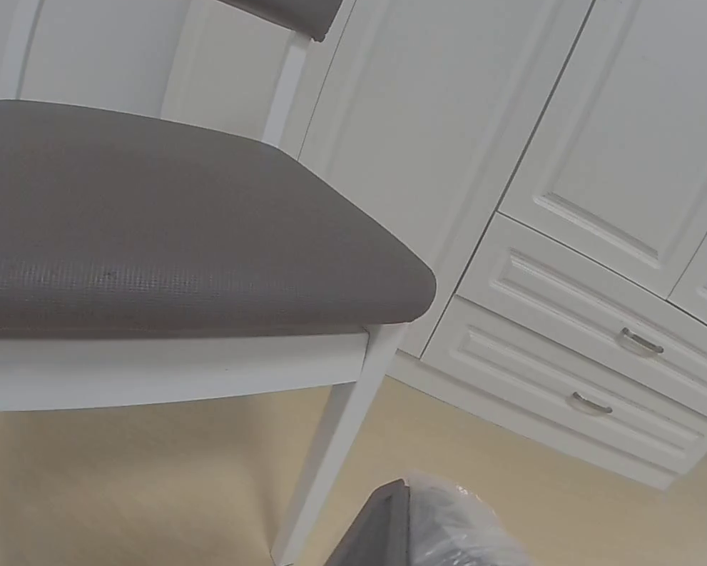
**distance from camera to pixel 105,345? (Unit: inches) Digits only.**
6.3

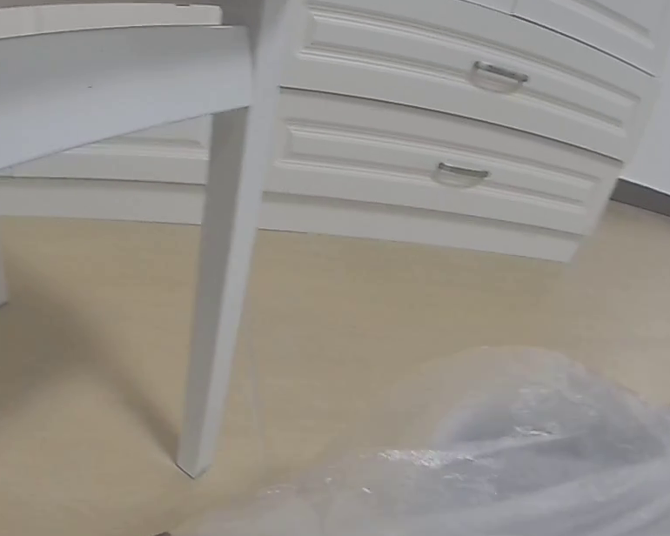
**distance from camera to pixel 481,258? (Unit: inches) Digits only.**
38.3

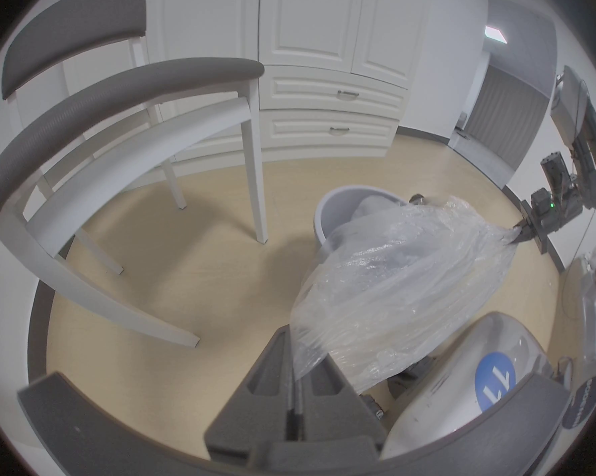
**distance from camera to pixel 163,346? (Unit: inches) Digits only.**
11.9

